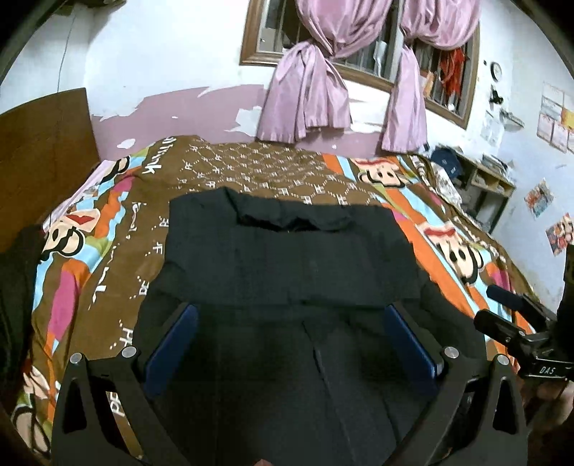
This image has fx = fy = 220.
Prompt: which of the large black garment at (287, 258) and the surface at (182, 171) does the camera see from farther away
Response: The surface at (182, 171) is deeper.

Prompt: At which pixel can you see a patterned bedspread, and how far away, in cm?
Response: (108, 258), 37.1 centimetres

